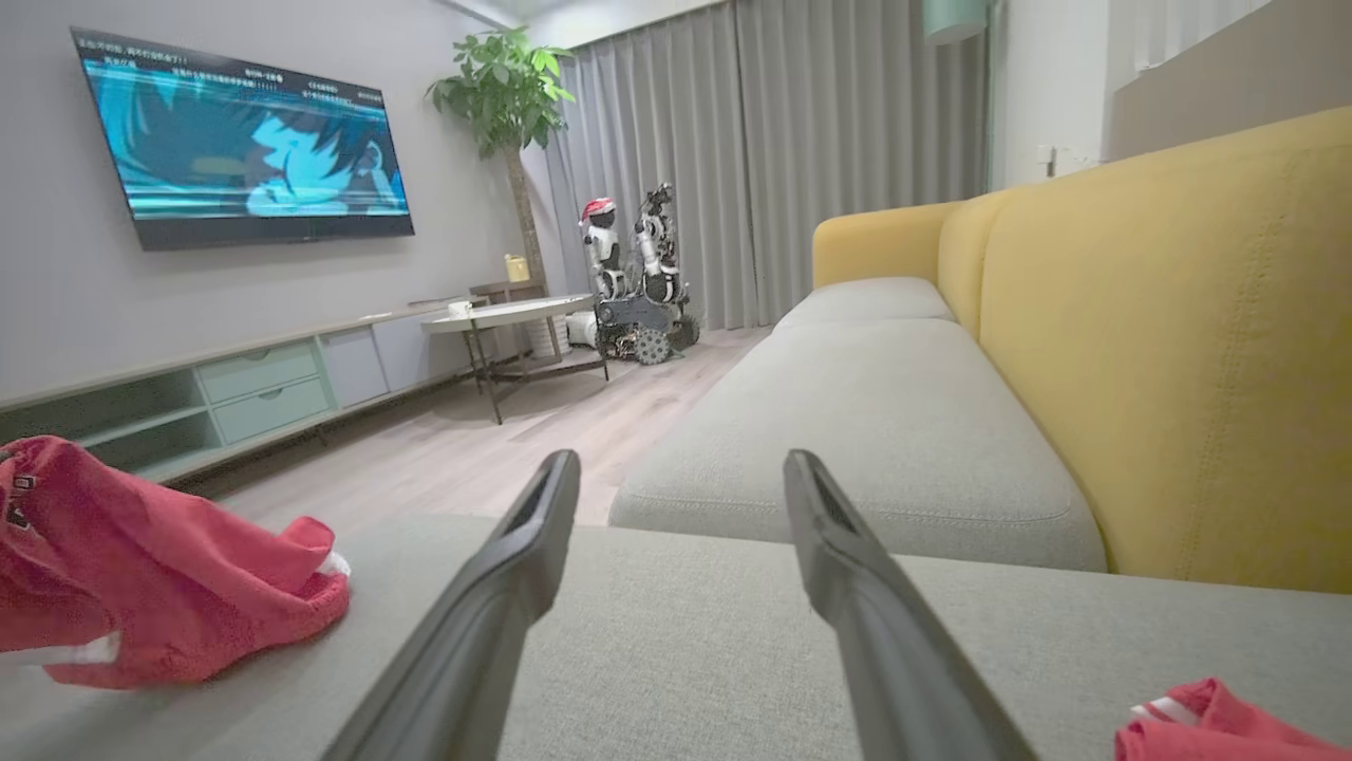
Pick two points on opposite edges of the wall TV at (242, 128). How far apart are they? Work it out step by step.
True size ≈ 72.5 cm
Opposite edges: (238, 59), (249, 245)
Size in the image = √((249 - 238)² + (245 - 59)²) = 186 px
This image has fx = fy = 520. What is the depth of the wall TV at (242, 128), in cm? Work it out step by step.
Distance = focal length · true size / size in the image = 520 · 72.5 / 186 = 202.7 cm
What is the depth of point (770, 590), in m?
0.388
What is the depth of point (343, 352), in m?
2.114
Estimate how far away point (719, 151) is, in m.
3.393
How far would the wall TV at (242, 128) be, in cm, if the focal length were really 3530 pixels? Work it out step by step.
Distance = focal length · true size / size in the image = 3530 · 72.5 / 186 = 1375.9 cm
